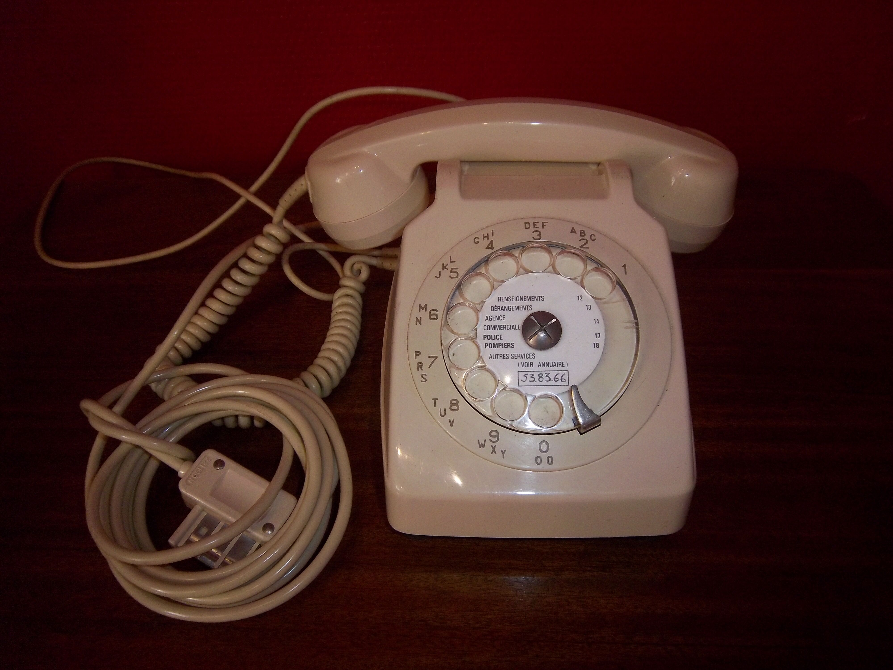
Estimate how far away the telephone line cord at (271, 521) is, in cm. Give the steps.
Edges: (348, 90), (204, 623)
Actual size parallel to the image plane ≈ 29.4 cm
Size in pixels = √((348 - 204)² + (623 - 90)²) = 552 px
Focal length ≈ 720 px
Distance from the camera = focal length × actual size / size in pixels = 720 × 29.4 / 552 = 38.3 cm
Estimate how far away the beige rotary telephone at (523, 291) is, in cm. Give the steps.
Edges: (520, 98), (520, 536)
Actual size parallel to the image plane ≈ 21.3 cm
Size in pixels = 536 - 98 = 438 px
Distance from the camera = focal length × actual size / size in pixels = 720 × 21.3 / 438 = 35.0 cm
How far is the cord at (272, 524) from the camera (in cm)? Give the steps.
Edges: (351, 88), (206, 620)
Actual size parallel to the image plane ≈ 29.3 cm
Size in pixels = √((351 - 206)² + (620 - 88)²) = 551 px
Distance from the camera = focal length × actual size / size in pixels = 720 × 29.3 / 551 = 38.3 cm
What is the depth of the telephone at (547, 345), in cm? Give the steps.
Edges: (520, 100), (520, 536)
Actual size parallel to the image plane ≈ 21.1 cm
Size in pixels = 536 - 100 = 436 px
Distance from the camera = focal length × actual size / size in pixels = 720 × 21.1 / 436 = 34.8 cm
